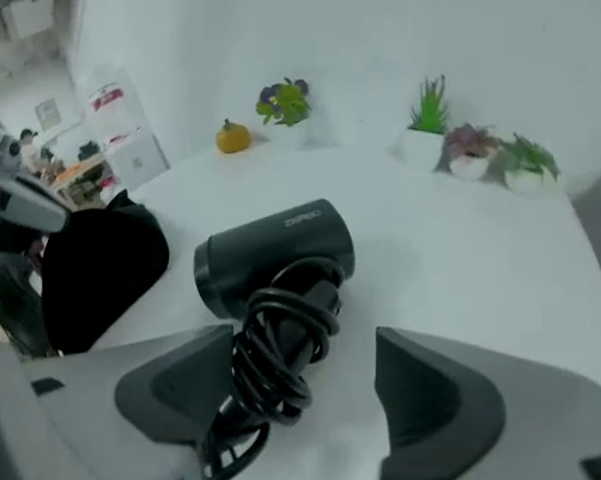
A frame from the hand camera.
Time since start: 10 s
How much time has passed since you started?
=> 10 s
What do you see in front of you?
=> A dark hair dryer with its cord wrapped around the handle lies on a white table between the gripper's jaws, with small potted plants and a little pumpkin along the wall behind it.
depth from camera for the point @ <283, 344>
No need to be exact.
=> ~4 inches
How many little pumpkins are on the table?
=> One
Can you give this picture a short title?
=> Hair dryer on a white table
